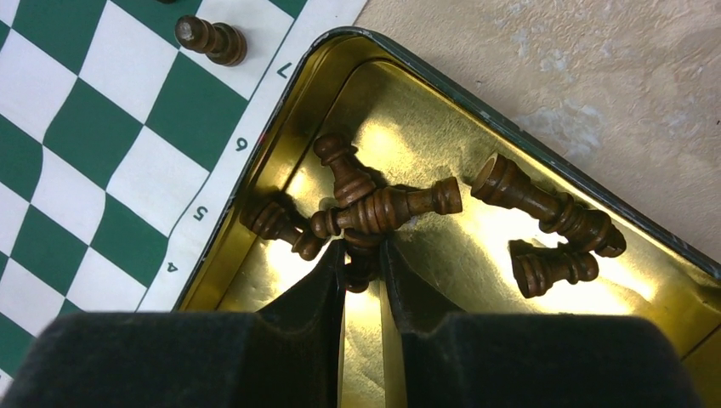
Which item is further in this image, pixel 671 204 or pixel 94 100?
pixel 94 100

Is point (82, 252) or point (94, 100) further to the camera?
point (82, 252)

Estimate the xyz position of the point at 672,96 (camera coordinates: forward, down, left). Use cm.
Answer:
(12.7, -3.9, -10.6)

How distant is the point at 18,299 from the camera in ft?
0.662

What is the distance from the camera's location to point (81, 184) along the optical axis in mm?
176

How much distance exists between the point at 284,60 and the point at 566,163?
4.32 inches

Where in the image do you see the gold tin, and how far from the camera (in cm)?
(443,127), 13.9 cm

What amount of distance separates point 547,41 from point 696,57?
4.9 centimetres

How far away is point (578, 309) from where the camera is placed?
148 millimetres

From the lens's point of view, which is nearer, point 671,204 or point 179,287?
point 671,204

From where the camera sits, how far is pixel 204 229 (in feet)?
0.557

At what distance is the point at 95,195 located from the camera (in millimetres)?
176

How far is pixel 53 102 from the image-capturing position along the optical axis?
16.8cm

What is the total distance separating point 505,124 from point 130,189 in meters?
0.167

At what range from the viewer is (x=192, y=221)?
170mm

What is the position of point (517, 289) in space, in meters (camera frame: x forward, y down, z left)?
(0.151, 0.033, -0.061)

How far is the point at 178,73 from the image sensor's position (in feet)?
0.508

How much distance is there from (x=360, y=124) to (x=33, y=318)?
0.213 m
